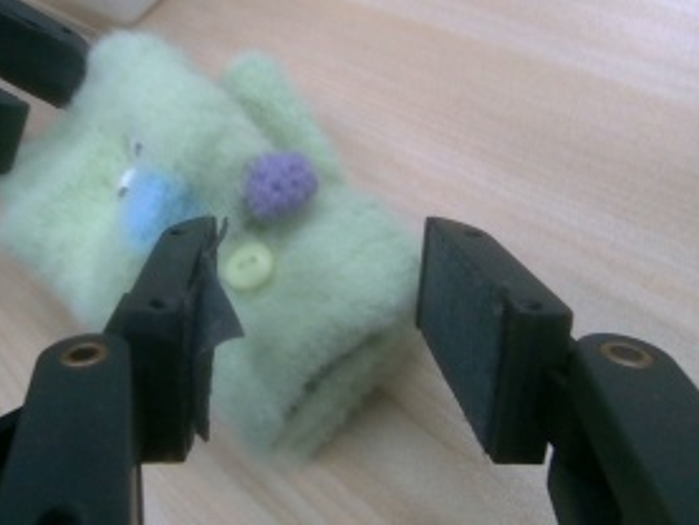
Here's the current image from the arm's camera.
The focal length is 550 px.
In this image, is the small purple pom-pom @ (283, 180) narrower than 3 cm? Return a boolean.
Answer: True
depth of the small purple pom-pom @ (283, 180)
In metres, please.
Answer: 0.124
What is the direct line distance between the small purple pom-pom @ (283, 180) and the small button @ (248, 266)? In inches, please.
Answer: 0.8
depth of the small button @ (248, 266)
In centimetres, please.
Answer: 12.0
